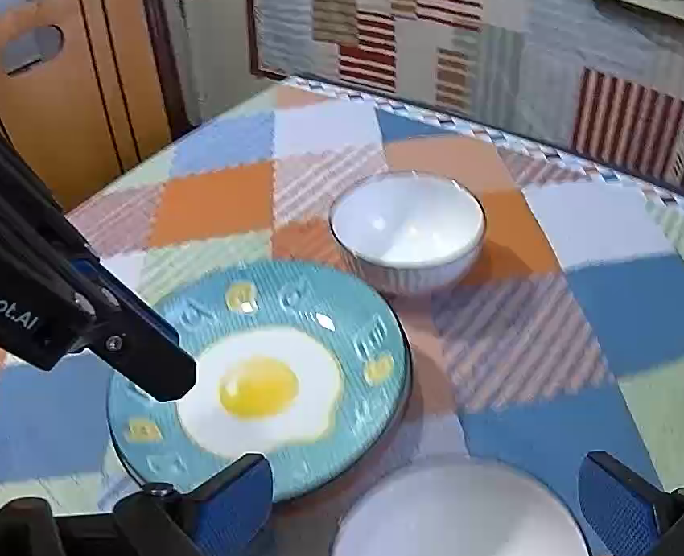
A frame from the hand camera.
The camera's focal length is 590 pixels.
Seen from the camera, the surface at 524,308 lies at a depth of 0.46 m.
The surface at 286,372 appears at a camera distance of 0.40 m.
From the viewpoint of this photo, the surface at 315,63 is 1.73 m away.
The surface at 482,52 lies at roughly 1.36 m from the camera.
